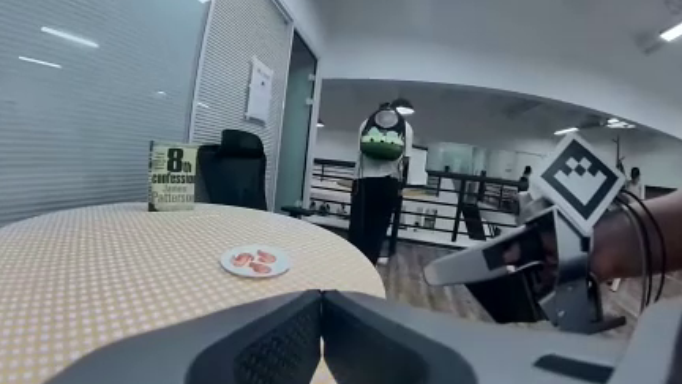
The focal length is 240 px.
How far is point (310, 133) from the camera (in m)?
3.12
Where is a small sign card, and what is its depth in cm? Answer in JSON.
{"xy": [172, 176], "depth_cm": 79.7}
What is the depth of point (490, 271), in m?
0.17
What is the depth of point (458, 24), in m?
2.52
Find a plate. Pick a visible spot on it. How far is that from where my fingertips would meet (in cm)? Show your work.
Where the fingertips would meet: at (328, 283), depth ≈ 11.0 cm
Plate: at (234, 266), depth ≈ 45.6 cm
Forward = object depth - fingertip depth = 45.6 - 11.0 = 34.6 cm
Right of the fingertips ≈ -16.6 cm
Down from the fingertips ≈ 13.5 cm
Straight-line distance = √(forward² + right² + down²) = √(34.6² + (-16.6)² + 13.5²) = 40.7 cm
